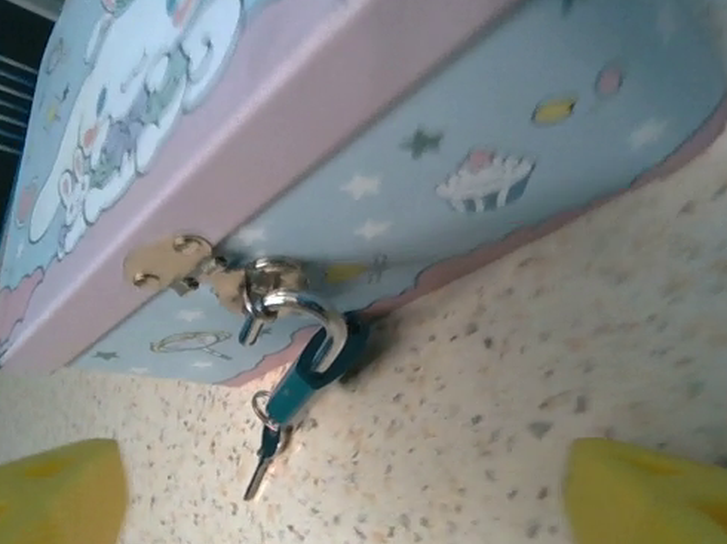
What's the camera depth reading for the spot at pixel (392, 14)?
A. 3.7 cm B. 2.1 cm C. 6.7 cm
C
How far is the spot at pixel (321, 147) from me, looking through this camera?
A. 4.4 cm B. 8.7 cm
B
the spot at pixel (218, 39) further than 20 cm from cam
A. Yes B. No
B
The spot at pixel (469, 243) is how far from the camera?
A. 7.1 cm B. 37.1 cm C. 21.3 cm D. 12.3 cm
D
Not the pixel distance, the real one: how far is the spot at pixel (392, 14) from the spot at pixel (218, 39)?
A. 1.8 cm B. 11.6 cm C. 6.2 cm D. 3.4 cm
D
